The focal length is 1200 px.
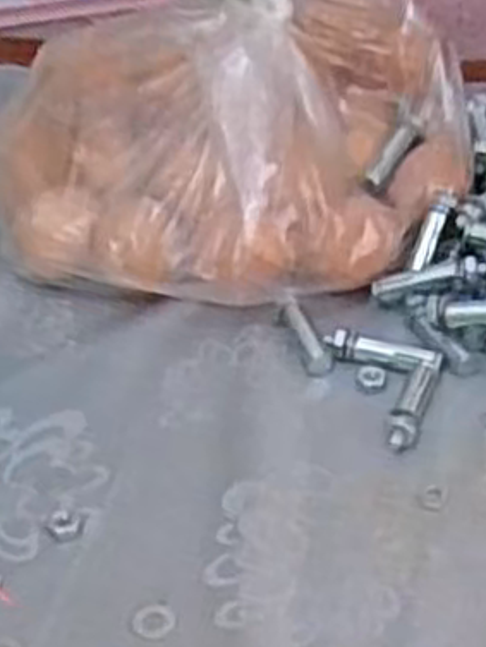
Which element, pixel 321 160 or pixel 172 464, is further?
pixel 321 160

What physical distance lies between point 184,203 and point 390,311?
4.35 inches

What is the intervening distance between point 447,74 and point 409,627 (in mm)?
333

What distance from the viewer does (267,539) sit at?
472 millimetres

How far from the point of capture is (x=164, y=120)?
0.609 m

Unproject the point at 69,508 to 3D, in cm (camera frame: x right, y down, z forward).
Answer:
(-7.2, 7.7, 49.5)

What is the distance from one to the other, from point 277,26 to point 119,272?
13.8 cm

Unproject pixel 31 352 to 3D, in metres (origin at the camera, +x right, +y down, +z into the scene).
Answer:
(-0.101, 0.015, 0.584)

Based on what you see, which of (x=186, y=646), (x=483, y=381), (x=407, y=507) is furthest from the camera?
(x=483, y=381)

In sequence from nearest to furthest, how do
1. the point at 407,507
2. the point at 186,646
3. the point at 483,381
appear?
the point at 186,646
the point at 407,507
the point at 483,381

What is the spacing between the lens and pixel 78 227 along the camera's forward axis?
60.1 cm

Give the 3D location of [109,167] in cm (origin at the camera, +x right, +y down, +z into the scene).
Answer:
(-6.6, -7.6, 61.2)

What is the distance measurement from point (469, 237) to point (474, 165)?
0.055 m

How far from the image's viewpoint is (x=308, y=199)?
1.839 ft

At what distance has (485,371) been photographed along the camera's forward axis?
1.784ft

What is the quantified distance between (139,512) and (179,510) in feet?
0.054

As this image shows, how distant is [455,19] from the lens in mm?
807

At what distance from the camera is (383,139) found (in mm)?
647

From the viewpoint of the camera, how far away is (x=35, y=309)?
612 millimetres

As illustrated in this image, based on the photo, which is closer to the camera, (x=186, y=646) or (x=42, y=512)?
(x=186, y=646)

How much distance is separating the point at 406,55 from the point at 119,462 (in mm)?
276

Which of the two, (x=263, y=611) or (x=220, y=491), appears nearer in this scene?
(x=263, y=611)

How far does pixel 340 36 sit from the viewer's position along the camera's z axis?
2.079 feet
